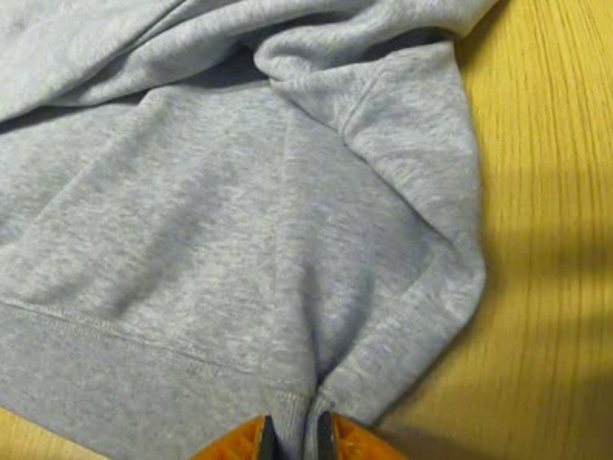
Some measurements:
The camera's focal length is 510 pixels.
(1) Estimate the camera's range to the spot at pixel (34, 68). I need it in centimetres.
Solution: That's 24 cm.
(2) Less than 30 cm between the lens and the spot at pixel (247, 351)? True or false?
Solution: true
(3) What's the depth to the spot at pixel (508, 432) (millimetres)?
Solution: Approximately 151 mm.
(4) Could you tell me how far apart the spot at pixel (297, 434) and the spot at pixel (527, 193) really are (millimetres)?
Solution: Looks like 142 mm.
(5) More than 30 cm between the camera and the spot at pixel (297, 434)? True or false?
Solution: false
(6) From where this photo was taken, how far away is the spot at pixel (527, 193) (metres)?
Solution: It's about 0.20 m away.
